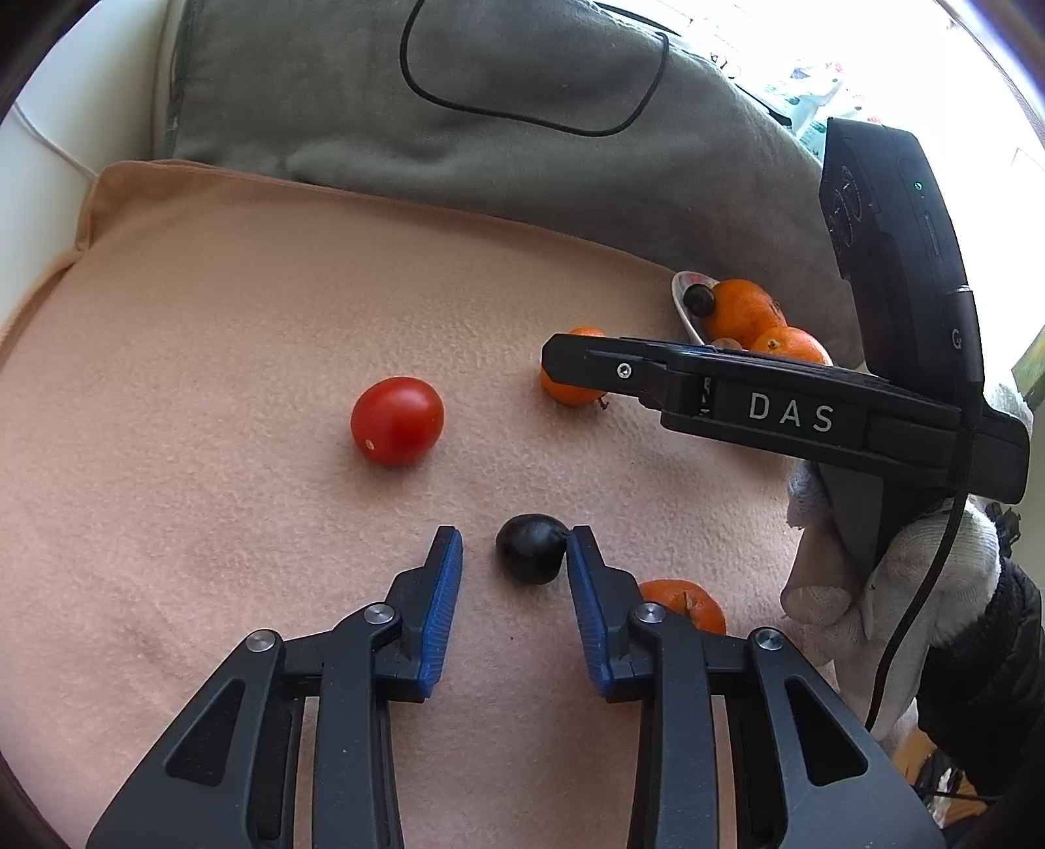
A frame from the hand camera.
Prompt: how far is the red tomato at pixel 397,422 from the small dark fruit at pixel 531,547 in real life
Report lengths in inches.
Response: 2.3 inches

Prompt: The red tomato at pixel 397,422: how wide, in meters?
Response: 0.032 meters

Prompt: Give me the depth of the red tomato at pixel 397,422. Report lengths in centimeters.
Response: 12.5 centimeters

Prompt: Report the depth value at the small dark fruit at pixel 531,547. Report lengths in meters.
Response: 0.121 meters

